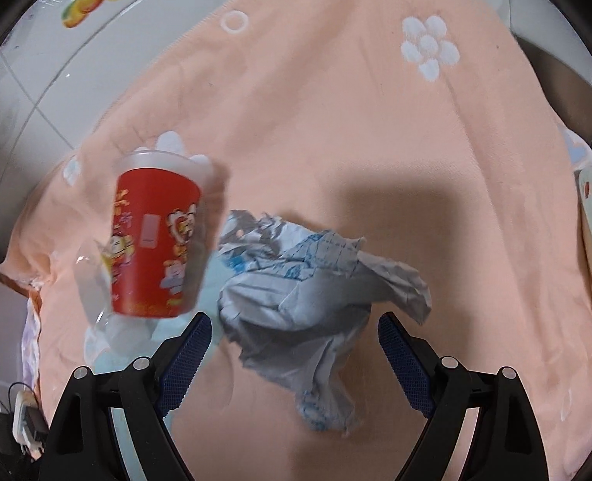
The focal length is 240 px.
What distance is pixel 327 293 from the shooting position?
0.341 ft

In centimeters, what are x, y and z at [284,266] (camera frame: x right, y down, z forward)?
(-0.6, 1.3, 12.3)

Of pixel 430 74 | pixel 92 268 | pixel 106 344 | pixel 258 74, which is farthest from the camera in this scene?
pixel 92 268

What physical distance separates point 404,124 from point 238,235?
12.2cm

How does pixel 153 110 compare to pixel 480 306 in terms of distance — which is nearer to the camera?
pixel 480 306

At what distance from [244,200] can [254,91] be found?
92 millimetres

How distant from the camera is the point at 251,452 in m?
0.105

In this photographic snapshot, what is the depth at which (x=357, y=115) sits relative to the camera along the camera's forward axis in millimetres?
143

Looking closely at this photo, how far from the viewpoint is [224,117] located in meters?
0.178

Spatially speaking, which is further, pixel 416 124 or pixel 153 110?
pixel 153 110

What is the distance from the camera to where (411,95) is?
117 millimetres

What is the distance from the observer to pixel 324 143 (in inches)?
6.37

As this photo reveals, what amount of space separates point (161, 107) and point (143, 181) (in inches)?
3.51

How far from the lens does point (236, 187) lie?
19.9cm

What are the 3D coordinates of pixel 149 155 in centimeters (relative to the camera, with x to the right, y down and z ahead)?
(-10.6, -6.3, 14.2)

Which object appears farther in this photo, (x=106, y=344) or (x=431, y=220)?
(x=106, y=344)

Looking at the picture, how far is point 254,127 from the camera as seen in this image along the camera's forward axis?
17.8 cm

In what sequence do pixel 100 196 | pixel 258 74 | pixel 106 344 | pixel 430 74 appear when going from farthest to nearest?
pixel 100 196, pixel 106 344, pixel 258 74, pixel 430 74

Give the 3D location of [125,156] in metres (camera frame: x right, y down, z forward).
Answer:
(-0.176, -0.090, 0.190)

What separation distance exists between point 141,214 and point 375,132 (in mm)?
165

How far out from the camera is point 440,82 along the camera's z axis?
0.337ft

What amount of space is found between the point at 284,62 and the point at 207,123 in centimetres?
8.6

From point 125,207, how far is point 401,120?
0.636 feet
